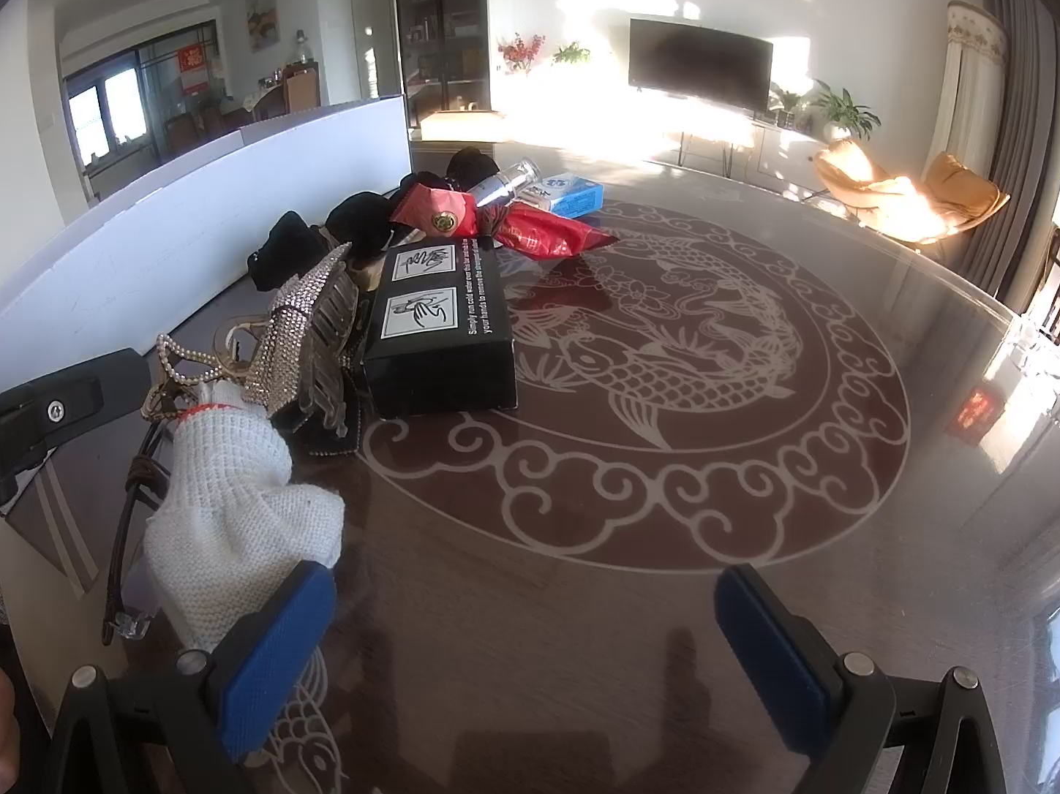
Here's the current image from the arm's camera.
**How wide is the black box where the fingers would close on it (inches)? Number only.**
2.2

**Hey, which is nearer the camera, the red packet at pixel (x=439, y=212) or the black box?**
black box

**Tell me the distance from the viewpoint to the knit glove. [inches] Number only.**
4.1

